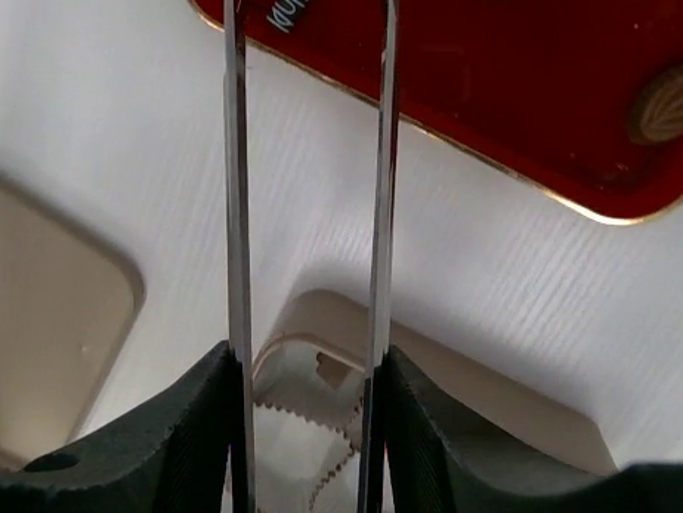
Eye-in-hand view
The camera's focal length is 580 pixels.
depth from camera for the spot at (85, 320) The range from the camera to the spot at (85, 320) is 12.8 inches.
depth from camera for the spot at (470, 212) The range from the camera to the spot at (470, 212) is 11.0 inches.
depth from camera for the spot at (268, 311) The range from the camera to the spot at (268, 311) is 12.2 inches.
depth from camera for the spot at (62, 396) The range from the camera to the spot at (62, 396) is 13.6 inches.
